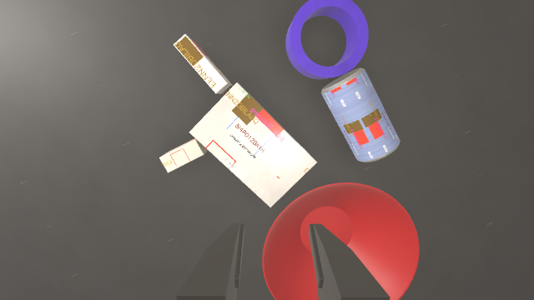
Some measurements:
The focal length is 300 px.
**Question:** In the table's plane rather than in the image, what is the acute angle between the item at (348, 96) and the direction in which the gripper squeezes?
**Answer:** 59 deg

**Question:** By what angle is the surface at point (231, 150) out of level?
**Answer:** 0 deg

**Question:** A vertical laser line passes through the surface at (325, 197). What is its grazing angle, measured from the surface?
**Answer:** 40 deg

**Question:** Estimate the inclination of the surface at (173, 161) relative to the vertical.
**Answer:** 90 deg

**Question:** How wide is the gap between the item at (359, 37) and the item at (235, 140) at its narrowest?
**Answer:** 8 cm

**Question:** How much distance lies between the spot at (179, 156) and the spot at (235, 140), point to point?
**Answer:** 9 cm

